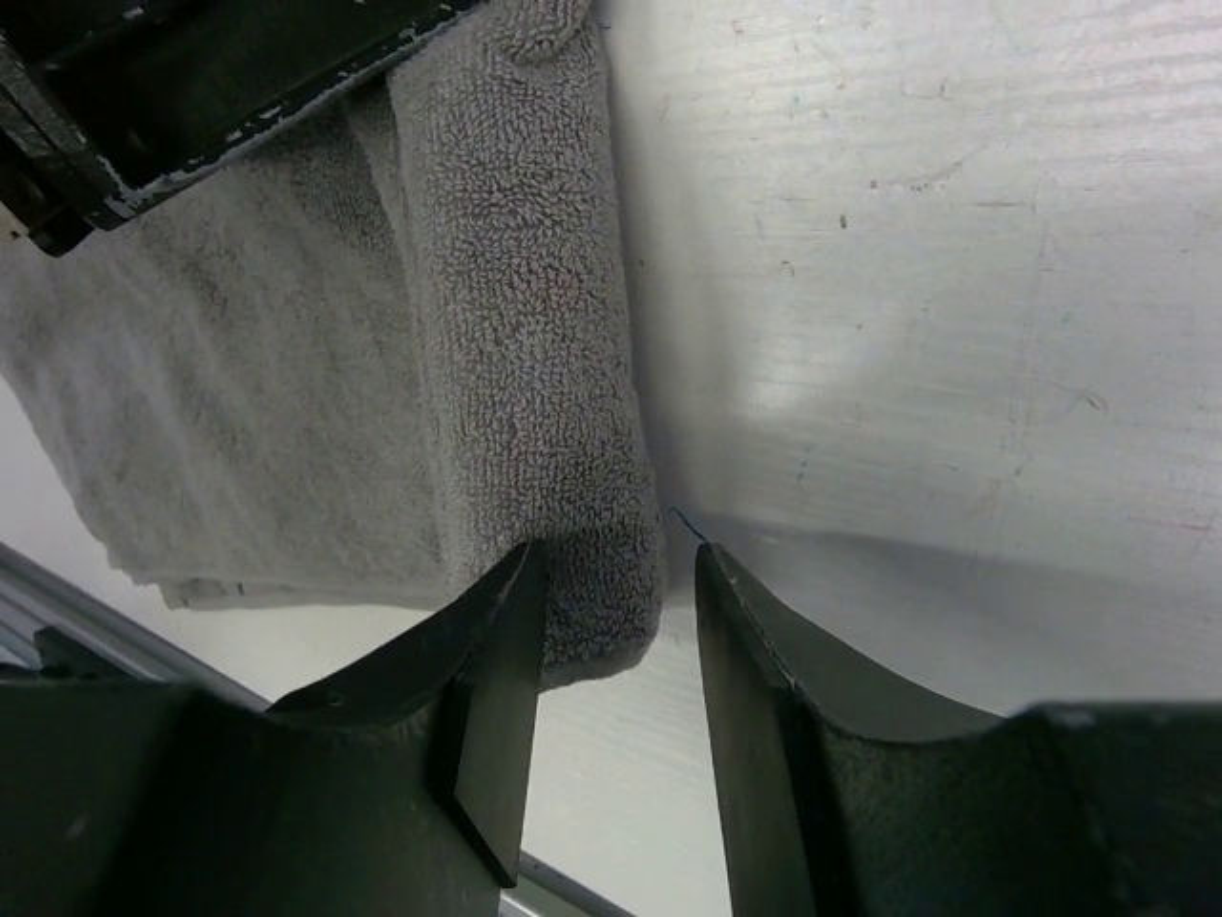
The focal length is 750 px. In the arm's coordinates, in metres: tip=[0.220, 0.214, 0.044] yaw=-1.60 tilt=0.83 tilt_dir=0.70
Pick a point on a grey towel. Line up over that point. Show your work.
Grey towel: at (337, 377)
Going straight down, the gripper lands at: (632, 553)
Offset right in the picture ≈ -0.106 m
Offset up in the picture ≈ 0.025 m
Picture right, in the arm's axes = (cos(yaw), sin(yaw)) = (cos(-1.60), sin(-1.60)) = (-0.029, -1.000)
Picture up, in the arm's axes = (-sin(yaw), cos(yaw)) = (1.000, -0.029)
Move = offset right × picture right + offset up × picture up = -0.106 × (-0.029, -1.000) + 0.025 × (1.000, -0.029) = (0.028, 0.105) m
New position = tip + move = (0.220, 0.214) + (0.028, 0.105) = (0.248, 0.319) m
Distance to move = √(0.028² + 0.105²) = 0.109 m
Already lined up (within 0.02 m)? 0.109 ≥ 0.02, so no
